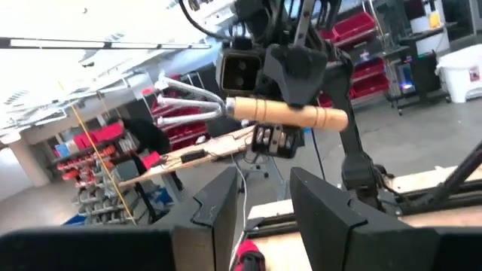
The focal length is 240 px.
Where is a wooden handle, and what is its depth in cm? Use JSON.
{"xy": [246, 108], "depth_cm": 18.5}
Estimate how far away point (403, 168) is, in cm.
228.8
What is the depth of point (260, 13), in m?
0.299
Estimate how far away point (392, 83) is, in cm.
382.9
